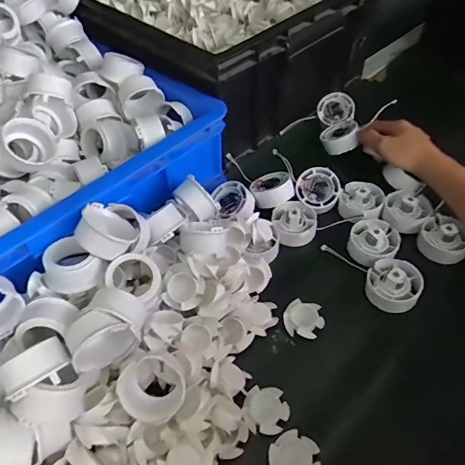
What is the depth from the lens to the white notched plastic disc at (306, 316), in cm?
42.5
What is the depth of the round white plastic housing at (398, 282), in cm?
43.9
